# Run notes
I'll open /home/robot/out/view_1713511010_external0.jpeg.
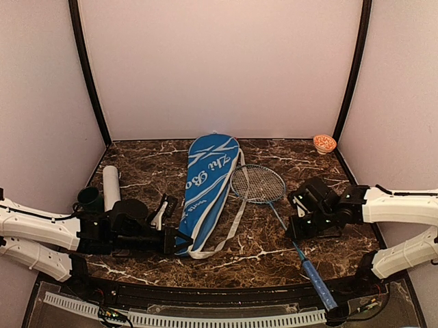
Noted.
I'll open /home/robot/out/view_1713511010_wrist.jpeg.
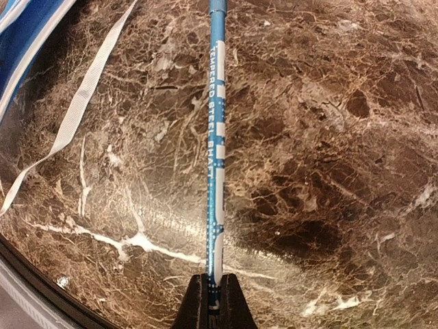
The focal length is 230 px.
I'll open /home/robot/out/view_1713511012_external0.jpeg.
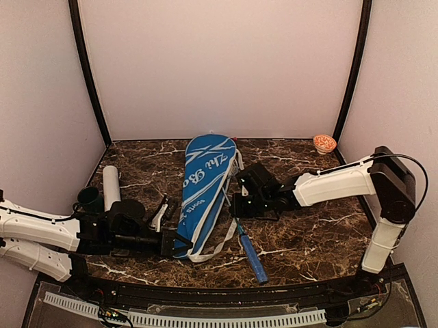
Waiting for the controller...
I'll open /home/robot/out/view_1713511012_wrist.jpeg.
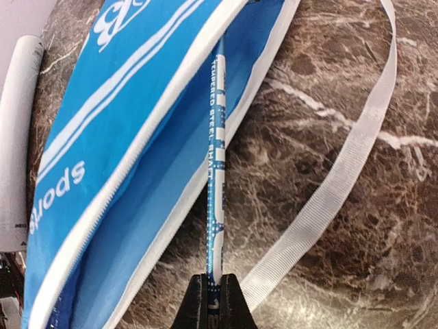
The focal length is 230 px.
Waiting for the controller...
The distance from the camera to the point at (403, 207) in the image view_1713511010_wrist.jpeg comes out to twelve centimetres.
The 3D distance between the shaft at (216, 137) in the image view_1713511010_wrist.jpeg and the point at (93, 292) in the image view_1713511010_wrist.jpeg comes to twenty-one centimetres.
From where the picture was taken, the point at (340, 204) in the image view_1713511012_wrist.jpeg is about twelve centimetres away.
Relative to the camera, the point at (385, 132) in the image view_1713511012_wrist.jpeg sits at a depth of eleven centimetres.
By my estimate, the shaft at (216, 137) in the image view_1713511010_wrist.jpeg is nine centimetres from the camera.
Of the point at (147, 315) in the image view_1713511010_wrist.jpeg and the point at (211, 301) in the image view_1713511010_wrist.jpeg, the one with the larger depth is the point at (147, 315) in the image view_1713511010_wrist.jpeg.
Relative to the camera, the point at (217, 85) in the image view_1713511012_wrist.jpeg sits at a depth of ten centimetres.
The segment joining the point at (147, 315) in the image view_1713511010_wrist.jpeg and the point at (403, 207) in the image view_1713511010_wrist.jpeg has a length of twenty-two centimetres.
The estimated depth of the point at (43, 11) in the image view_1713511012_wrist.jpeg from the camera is forty-three centimetres.
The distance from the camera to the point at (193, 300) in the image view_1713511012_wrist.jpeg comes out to seven centimetres.
